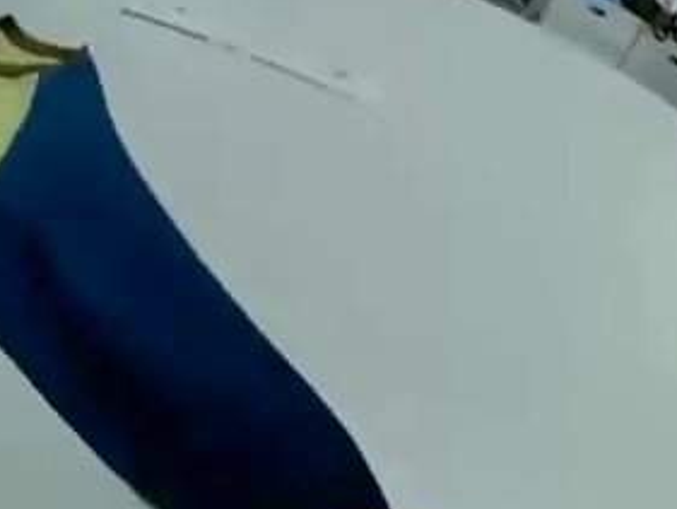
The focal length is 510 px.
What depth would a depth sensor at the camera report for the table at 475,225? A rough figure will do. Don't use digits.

Thirty-six centimetres

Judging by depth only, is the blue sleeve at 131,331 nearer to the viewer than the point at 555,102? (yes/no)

Yes

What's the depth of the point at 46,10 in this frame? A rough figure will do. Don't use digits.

Forty-five centimetres

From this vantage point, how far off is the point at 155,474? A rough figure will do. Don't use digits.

Nineteen centimetres

